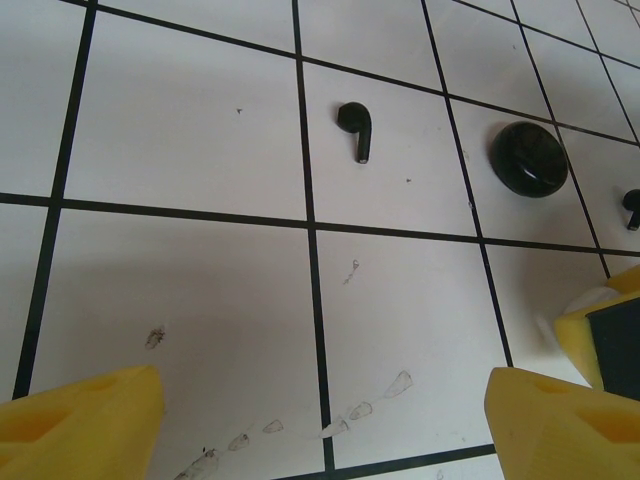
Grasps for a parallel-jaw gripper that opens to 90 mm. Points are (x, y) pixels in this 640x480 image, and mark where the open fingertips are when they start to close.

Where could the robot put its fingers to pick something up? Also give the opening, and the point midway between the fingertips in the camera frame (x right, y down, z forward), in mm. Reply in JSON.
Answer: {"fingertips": [[488, 119], [556, 211]], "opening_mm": 72, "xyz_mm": [128, -49, 248]}

